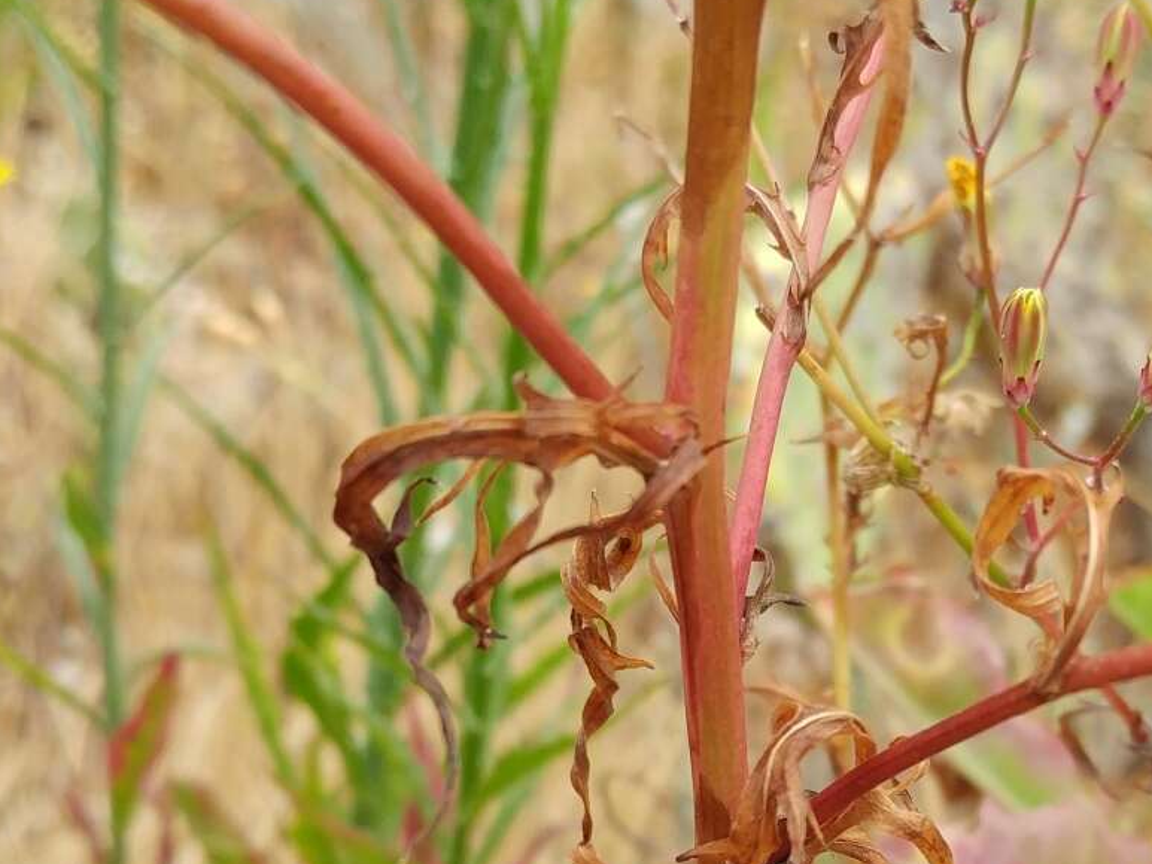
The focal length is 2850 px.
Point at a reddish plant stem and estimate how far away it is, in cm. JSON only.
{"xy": [699, 615], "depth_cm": 25.1}
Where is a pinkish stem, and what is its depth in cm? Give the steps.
Position in the image: (790, 335)
Edge pixels: (735, 598), (877, 42)
Span in the image = √((877 - 735)² + (598 - 42)²) = 574 px
Actual span ≈ 5.3 cm
Distance = focal length · actual span / span in the image = 2850 · 5.3 / 574 = 26.3 cm
